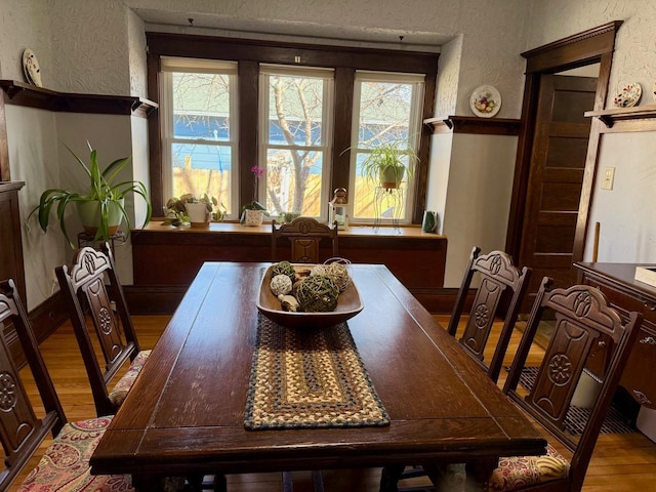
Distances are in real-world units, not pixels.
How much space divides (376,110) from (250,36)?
1.19m

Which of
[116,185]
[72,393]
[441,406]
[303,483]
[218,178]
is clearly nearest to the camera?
[441,406]

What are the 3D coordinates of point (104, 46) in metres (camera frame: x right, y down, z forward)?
(-1.56, -1.39, 3.23)

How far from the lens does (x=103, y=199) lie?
3059 mm

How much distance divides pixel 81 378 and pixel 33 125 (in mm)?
1647

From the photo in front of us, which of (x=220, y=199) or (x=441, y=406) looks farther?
(x=220, y=199)

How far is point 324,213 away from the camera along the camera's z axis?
416 cm

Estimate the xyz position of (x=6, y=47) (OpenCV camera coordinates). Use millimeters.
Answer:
(-1828, -1128, 2645)

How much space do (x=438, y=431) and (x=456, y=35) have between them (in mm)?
3292

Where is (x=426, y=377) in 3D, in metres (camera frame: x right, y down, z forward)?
(0.27, 0.36, 1.27)

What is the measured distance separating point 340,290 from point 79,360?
6.65 feet

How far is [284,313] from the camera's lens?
1.38m

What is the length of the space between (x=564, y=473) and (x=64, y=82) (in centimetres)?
363

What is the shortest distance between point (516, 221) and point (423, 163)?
3.05 feet

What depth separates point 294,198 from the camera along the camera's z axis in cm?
412

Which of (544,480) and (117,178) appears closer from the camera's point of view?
(544,480)

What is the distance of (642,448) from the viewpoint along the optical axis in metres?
2.22

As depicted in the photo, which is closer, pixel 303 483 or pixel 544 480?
pixel 544 480

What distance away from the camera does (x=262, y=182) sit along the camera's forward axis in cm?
402

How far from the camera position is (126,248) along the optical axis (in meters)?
3.54

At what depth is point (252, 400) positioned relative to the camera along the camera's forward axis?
3.62ft

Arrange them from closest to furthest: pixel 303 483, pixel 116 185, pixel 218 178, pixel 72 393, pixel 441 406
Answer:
pixel 441 406
pixel 303 483
pixel 72 393
pixel 116 185
pixel 218 178

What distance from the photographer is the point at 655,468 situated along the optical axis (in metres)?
2.08
